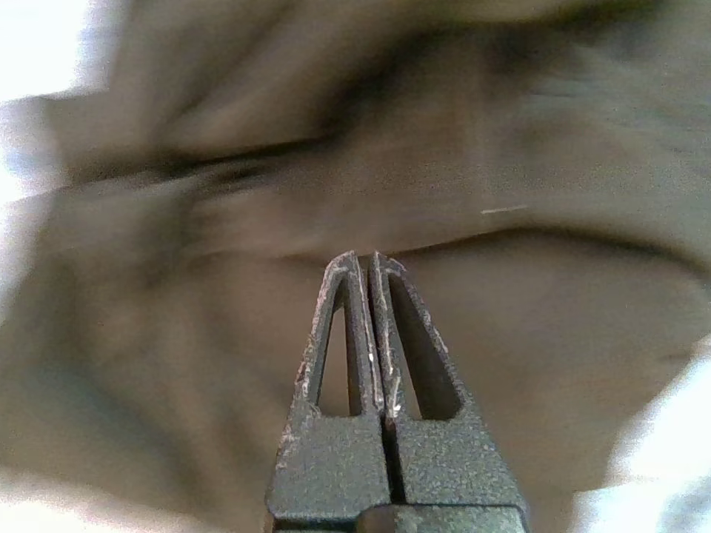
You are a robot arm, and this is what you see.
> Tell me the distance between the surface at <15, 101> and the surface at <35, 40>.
2.9 centimetres
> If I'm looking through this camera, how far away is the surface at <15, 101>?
20.4 centimetres
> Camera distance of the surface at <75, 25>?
19.3 centimetres
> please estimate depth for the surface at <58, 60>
19.7 centimetres
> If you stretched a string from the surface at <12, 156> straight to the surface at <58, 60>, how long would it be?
5.0 centimetres
